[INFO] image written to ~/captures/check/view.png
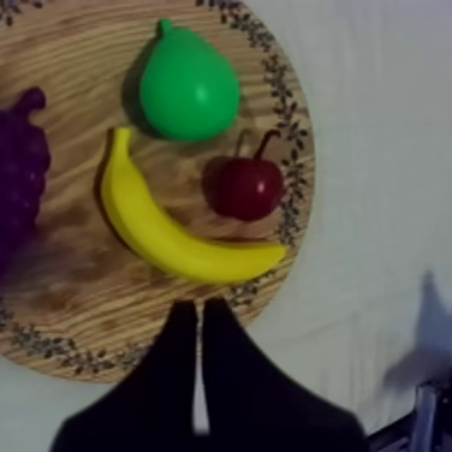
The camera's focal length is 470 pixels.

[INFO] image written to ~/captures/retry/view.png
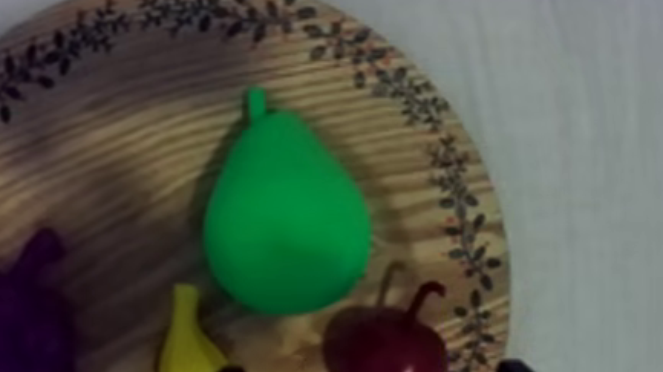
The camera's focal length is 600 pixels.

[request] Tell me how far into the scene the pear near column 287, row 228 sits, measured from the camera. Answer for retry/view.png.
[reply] Close to 230 millimeters.
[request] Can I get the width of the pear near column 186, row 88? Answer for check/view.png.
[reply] It's about 72 millimeters across.
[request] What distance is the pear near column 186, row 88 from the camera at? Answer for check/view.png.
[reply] 300 millimeters.
